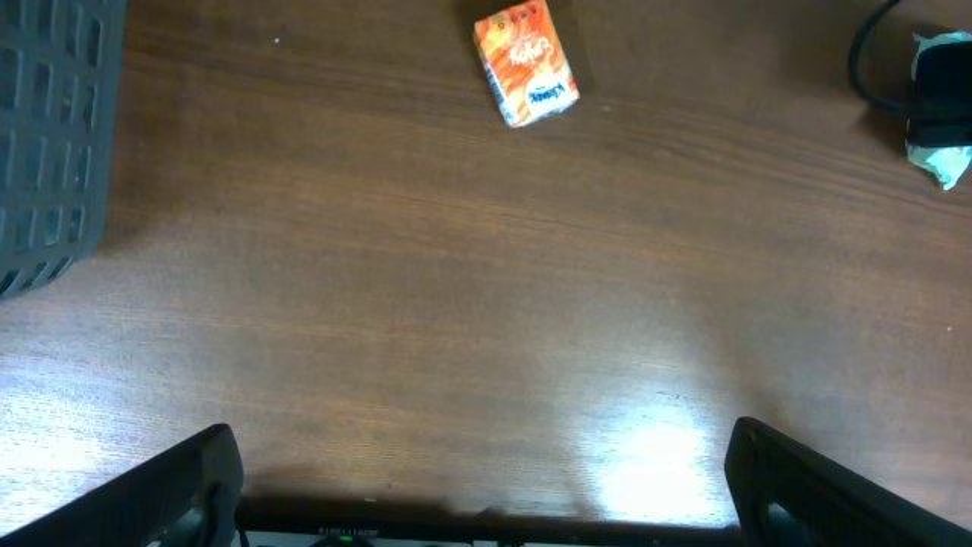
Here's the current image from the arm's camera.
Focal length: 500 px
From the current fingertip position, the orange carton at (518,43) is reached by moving 2.2 centimeters right, 6.6 centimeters up and 30.5 centimeters forward.
